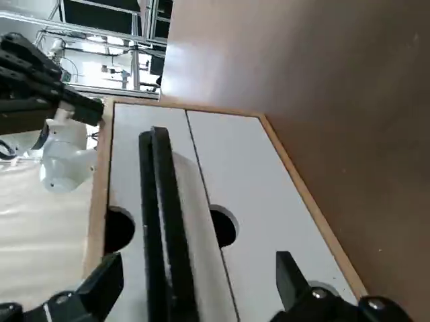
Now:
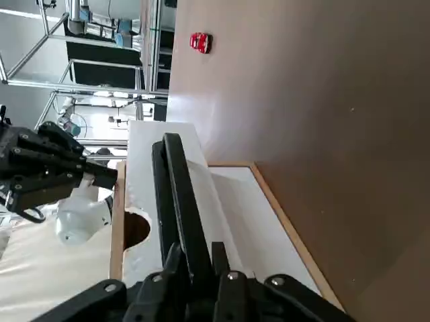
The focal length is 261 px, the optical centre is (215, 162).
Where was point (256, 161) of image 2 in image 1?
[267, 113]
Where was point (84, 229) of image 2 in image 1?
[71, 178]
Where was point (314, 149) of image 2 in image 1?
[348, 94]
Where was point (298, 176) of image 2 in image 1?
[320, 129]
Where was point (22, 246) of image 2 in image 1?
[9, 192]
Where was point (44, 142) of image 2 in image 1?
[7, 55]
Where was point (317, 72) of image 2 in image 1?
out of view
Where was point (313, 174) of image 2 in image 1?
[341, 126]
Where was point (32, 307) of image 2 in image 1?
[20, 251]
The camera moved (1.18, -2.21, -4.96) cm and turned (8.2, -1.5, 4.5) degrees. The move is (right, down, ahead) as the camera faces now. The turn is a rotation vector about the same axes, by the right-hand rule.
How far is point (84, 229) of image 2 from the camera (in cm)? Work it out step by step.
Match in image 1: (71, 178)
Lens distortion: small
With the camera's turn undone = (71, 178) rotated by (-8.2, 1.5, -4.5) degrees = (80, 227)
Disparity in x = 80 − 84 = -4 px, too small to triangulate
Depth by eye ≈ 74.0 cm
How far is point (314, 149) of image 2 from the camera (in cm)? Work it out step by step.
Match in image 1: (348, 94)
Lens distortion: small
With the camera's turn undone = (348, 94) rotated by (-8.2, 1.5, -4.5) degrees = (348, 122)
Disparity in x = 348 − 314 = 34 px
Pixels from centre = 348 − 215 = 133 px
Depth = (focal length × move right − pixels from centre × move ahead) / disparity = (261 × 1.18 − 133 × (-4.96)) / 34 = (307.98 − (-659.68)) / 34 = 967.66 / 34 = 28.5 cm
